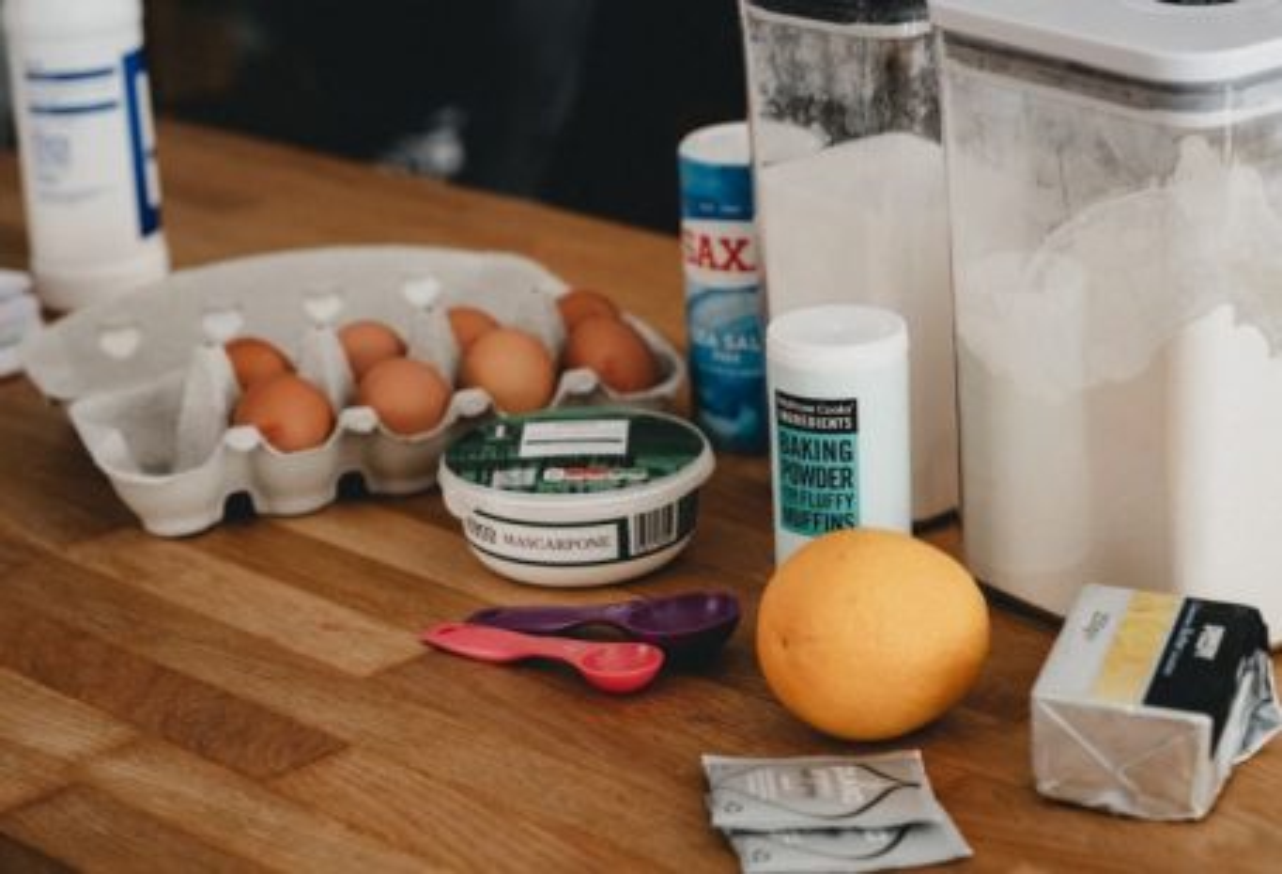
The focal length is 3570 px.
What's the grasp width for the white plastic bottle at (838, 421) (m)?
Around 0.05 m across.
Range to the purple measuring spoon at (632, 618) (m)?
The camera is 1.42 m from the purple measuring spoon at (632, 618).
What's the biggest dimension of the container lid at (576, 458) (m)?
I'd say 0.11 m.
